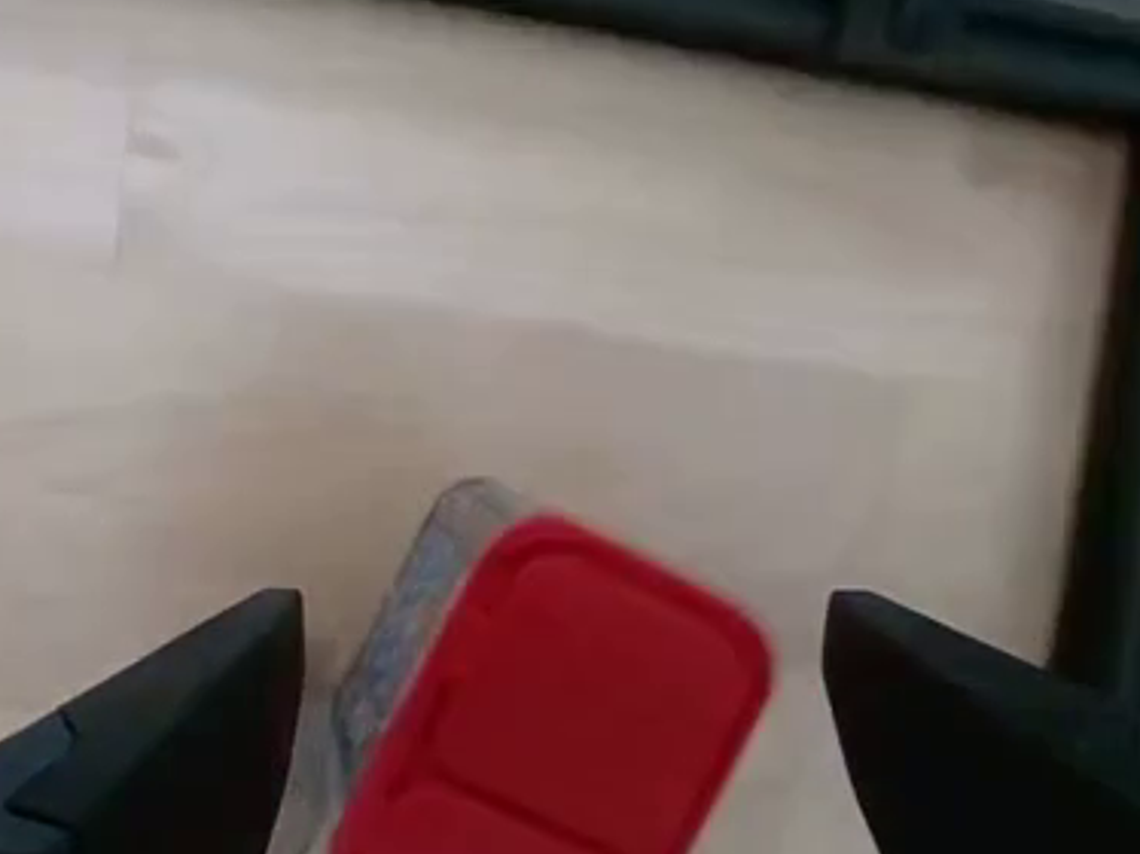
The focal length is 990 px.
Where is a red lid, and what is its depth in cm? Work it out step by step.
Position in the image: (577, 712)
Opposite edges: (408, 696), (687, 841)
Size in the image = √((687 − 408)² + (841 − 696)²) = 314 px
Real size ≈ 4.5 cm
Depth = focal length × real size / size in the image = 990 × 4.5 / 314 = 14.2 cm
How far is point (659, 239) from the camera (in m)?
0.22
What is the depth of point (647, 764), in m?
0.14
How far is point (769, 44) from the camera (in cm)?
20.5
